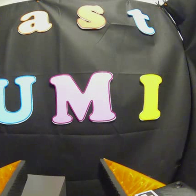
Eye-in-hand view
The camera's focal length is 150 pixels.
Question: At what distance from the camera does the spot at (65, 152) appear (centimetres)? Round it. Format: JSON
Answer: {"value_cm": 77}

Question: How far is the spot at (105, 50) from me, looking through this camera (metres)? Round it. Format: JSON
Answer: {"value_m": 0.87}

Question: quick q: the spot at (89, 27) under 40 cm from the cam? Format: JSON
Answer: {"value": false}

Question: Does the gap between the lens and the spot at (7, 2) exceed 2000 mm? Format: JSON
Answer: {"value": false}

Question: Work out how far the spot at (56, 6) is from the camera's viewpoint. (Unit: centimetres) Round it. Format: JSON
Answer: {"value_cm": 86}

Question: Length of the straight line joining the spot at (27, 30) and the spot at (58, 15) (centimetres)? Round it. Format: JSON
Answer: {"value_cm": 24}

